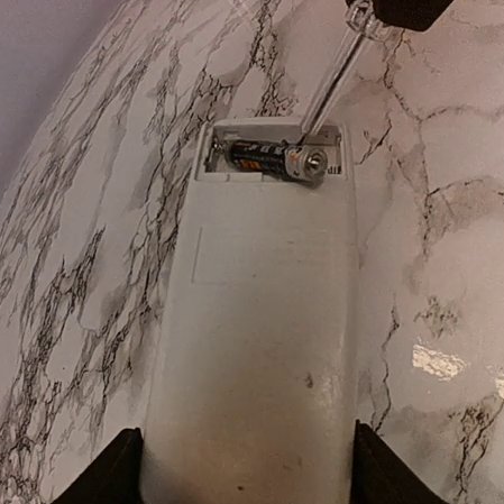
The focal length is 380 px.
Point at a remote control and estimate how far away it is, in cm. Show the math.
Location: (256, 344)
Opposite edges: (166, 299), (355, 304)
Apparent size = sqrt((355 - 166)^2 + (304 - 299)^2) = 189 px
Real size: about 5.0 cm
Depth = focal length * real size / apparent size = 380 * 5.0 / 189 = 10.1 cm
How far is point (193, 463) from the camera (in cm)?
8.1
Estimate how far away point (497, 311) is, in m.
0.116
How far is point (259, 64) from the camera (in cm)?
24.2
